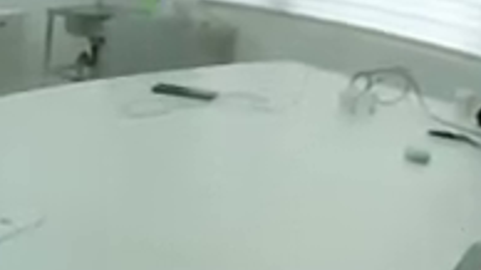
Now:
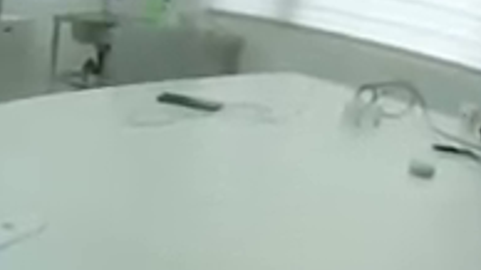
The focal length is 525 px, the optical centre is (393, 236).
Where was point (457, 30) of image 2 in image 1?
[451, 17]
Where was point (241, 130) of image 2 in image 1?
[237, 119]
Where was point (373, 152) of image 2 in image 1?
[368, 139]
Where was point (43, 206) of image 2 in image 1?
[39, 200]
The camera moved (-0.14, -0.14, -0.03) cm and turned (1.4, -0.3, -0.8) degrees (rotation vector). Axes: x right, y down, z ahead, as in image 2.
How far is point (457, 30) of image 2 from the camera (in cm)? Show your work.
Match in image 1: (451, 17)
Lens distortion: too large to triangulate
Estimated depth ≈ 232.9 cm
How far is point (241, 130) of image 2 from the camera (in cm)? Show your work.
Match in image 1: (237, 119)
Lens distortion: too large to triangulate
Estimated depth ≈ 111.8 cm
